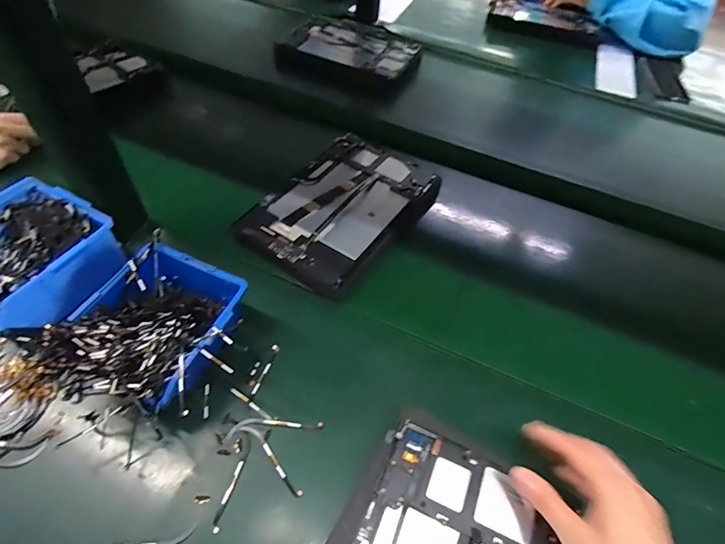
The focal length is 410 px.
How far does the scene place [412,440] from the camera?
334 millimetres

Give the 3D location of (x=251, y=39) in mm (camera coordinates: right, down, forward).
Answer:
(-351, -737, 1294)

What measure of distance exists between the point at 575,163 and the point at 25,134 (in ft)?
3.62

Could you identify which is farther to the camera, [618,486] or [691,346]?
[691,346]

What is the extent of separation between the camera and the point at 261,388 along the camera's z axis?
0.38 m

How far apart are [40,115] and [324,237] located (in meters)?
0.39

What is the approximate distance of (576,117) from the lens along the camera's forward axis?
96.4cm

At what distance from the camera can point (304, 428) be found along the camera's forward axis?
357mm

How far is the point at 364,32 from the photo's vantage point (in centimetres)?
81.4

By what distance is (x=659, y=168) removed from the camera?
1009 millimetres

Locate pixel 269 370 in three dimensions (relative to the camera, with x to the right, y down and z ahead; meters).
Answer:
(-0.088, 0.093, 0.387)

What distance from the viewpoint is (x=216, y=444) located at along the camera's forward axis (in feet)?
1.14

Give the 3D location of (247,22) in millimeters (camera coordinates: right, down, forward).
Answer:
(-353, -762, 1247)

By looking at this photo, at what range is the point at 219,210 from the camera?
0.58 metres

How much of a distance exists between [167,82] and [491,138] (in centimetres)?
69.6

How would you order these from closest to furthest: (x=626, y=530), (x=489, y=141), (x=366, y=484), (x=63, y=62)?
(x=626, y=530) → (x=366, y=484) → (x=63, y=62) → (x=489, y=141)

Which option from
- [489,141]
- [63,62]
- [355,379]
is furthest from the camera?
[489,141]

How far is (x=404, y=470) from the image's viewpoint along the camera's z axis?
0.32m

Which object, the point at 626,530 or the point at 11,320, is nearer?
the point at 626,530

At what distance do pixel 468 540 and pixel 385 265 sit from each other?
0.27 metres

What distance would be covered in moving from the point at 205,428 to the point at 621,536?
0.32 metres

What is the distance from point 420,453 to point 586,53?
0.96m

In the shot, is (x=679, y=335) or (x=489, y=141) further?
(x=489, y=141)
